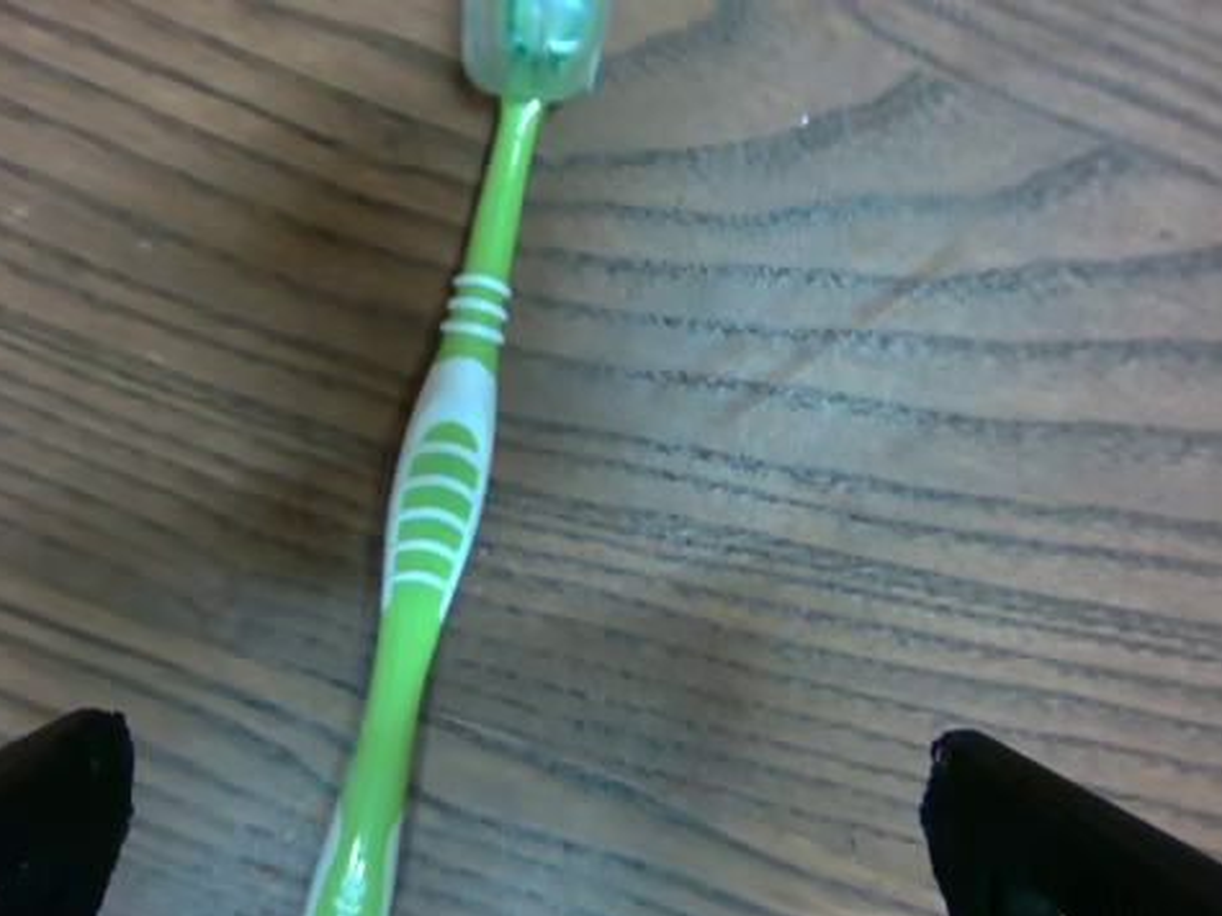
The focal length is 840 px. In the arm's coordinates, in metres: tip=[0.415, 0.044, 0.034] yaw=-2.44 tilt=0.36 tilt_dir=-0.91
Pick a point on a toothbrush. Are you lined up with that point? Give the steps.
Toothbrush: pixel (531, 50)
Where the gripper would land: (514, 655)
Gap right in the image ≈ 0.001 m
Gap up in the image ≈ 0.088 m
Image right, in the arm's axes = (cos(yaw), sin(yaw)) = (cos(-2.44), sin(-2.44)) = (-0.764, -0.645)
Image up, in the arm's axes = (-sin(yaw), cos(yaw)) = (0.645, -0.764)
Move = gap right × image right + gap up × image up = 0.001 × (-0.764, -0.645) + 0.088 × (0.645, -0.764) = (0.056, -0.068) m
New position = tip + move = (0.415, 0.044) + (0.056, -0.068) = (0.471, -0.024) m
Distance to move = √(0.056² + (-0.068)²) = 0.088 m
Lined up (within 0.02 m)? 0.088 ≥ 0.02, so no
